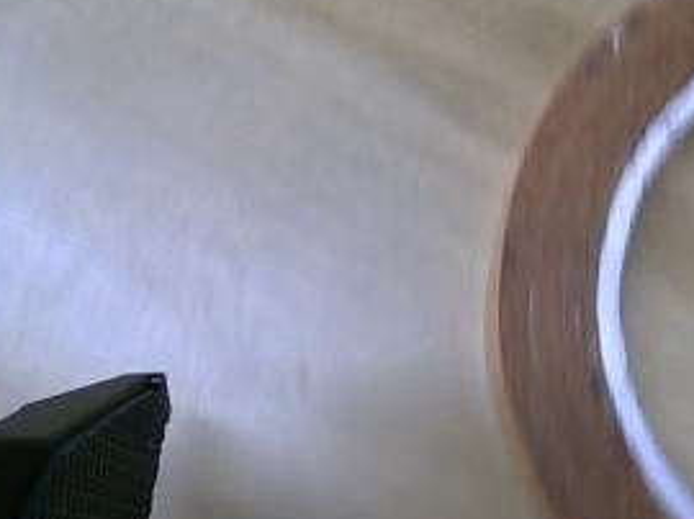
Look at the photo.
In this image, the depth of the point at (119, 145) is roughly 14 cm.
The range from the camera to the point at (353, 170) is 14 cm.
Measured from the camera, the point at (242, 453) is 13 cm away.
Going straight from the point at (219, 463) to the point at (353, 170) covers 4 cm.
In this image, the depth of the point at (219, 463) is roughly 13 cm.
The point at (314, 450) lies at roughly 13 cm from the camera.
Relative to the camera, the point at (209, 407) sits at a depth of 13 cm.
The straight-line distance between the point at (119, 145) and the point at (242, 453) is 4 cm.
